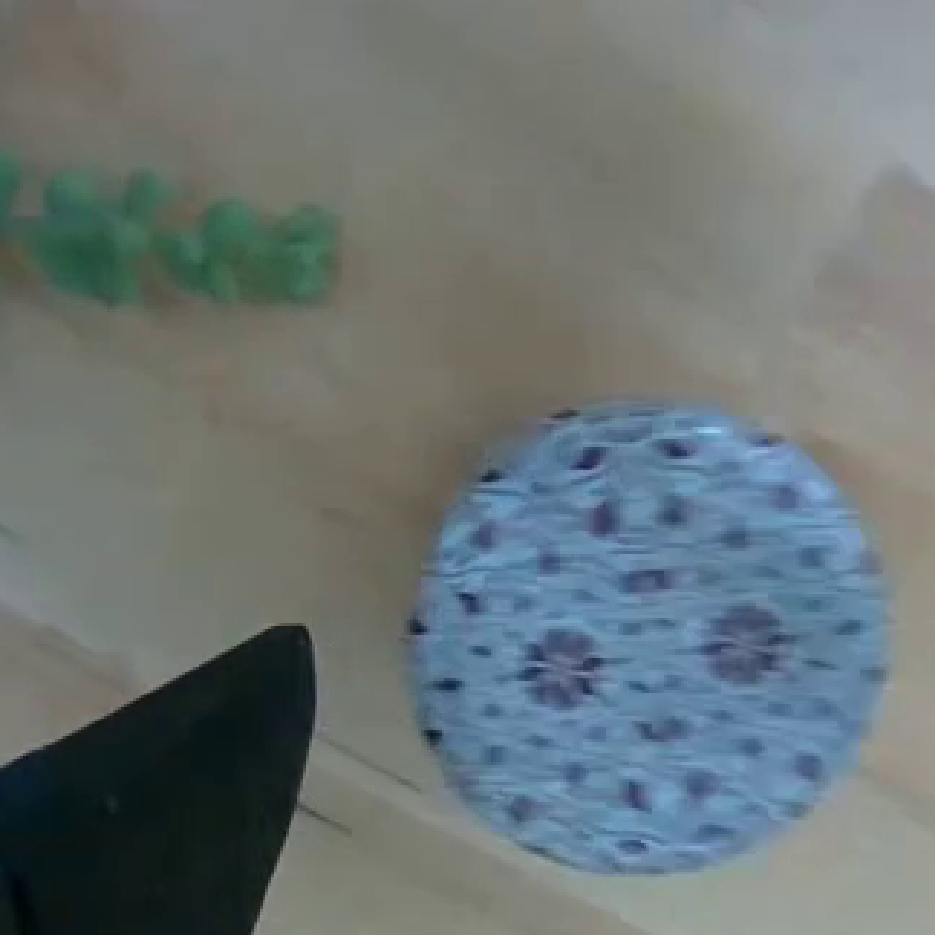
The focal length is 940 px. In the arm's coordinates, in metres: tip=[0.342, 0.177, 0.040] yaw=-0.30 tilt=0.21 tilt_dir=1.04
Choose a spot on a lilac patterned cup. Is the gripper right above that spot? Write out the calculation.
Lilac patterned cup: pixel (650, 639)
Spot straight below the gripper: (661, 661)
Error right in the image: about -0.001 m
Error up in the image: about 0.003 m
Image right, in the arm's axes = (cos(yaw), sin(yaw)) = (cos(-0.30), sin(-0.30)) = (0.955, -0.296)
Image up, in the arm's axes = (-sin(yaw), cos(yaw)) = (0.296, 0.955)
Move = error right * image right + error up * image up = -0.001 * (0.955, -0.296) + 0.003 * (0.296, 0.955) = (0.000, 0.003) m
Goal = tip + move = (0.342, 0.177) + (0.000, 0.003) = (0.342, 0.180) m
Length of the move = sqrt(0.000^2 + 0.003^2) = 0.003 m
Lined up (within 0.02 m)? 0.003 < 0.02, so yes
